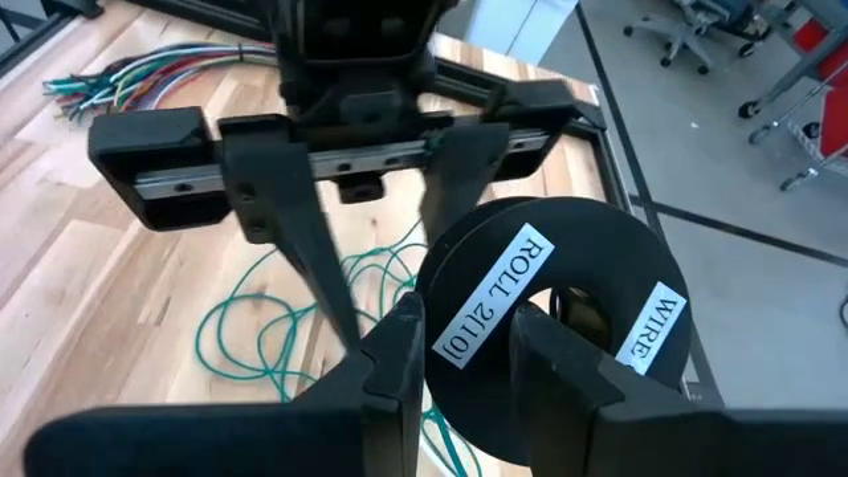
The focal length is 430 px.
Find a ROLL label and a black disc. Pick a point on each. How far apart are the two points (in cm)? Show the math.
ROLL label: at (513, 270), depth ≈ 10.2 cm
Black disc: at (611, 260), depth ≈ 10.5 cm
Gap in the image plane ≈ 2.5 cm
Depth gap = 10.5 - 10.2 = 0.3 cm
Straight-line distance = √(gap in the image plane² + depth gap²) = √(2.5² + 0.3²) = 2.5 cm
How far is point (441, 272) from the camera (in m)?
0.100
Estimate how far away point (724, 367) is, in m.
1.538
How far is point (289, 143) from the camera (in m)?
0.143
